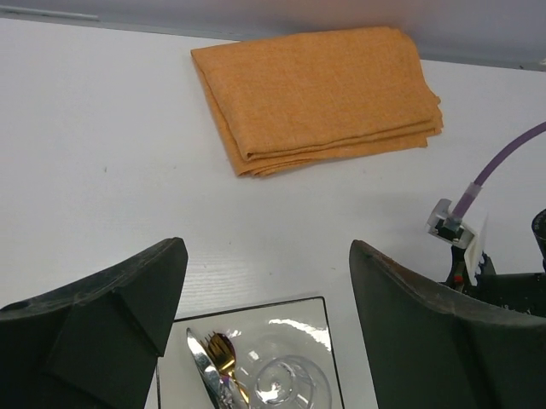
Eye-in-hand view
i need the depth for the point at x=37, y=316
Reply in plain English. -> About 6.0 centimeters from the camera.
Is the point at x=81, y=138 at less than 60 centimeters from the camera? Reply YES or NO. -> YES
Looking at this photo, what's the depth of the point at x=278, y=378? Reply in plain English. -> The point at x=278, y=378 sits about 41.4 centimeters away.
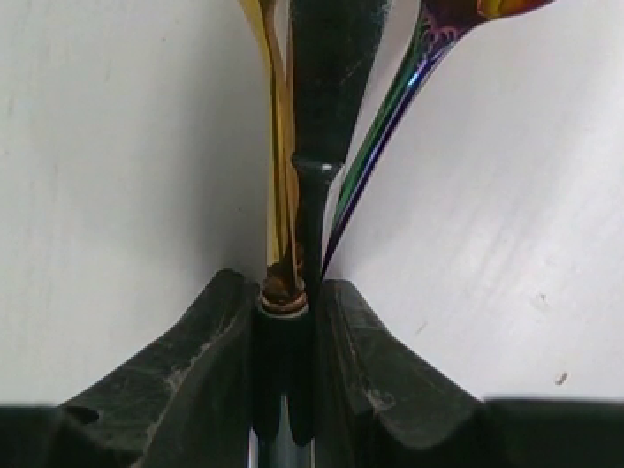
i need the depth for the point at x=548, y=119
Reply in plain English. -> About 13.3 centimeters from the camera.
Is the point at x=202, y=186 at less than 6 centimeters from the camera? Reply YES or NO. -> NO
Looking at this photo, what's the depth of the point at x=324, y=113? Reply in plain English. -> The point at x=324, y=113 sits about 10.8 centimeters away.
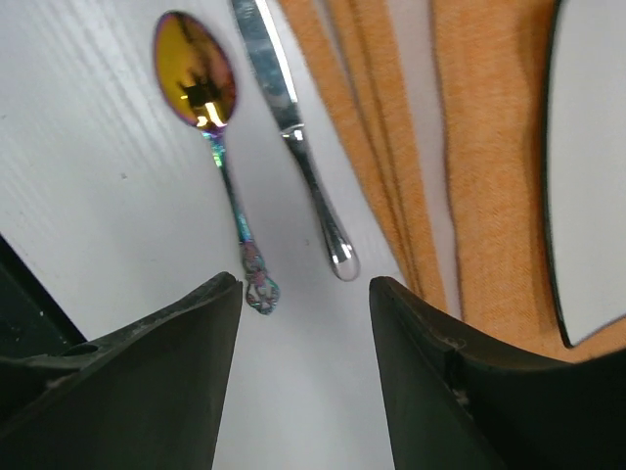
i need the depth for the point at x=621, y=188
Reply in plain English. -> About 23.1 centimeters from the camera.
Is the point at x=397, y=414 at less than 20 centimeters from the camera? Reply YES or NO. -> YES
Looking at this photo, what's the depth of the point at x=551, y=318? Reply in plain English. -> The point at x=551, y=318 sits about 26.9 centimeters away.
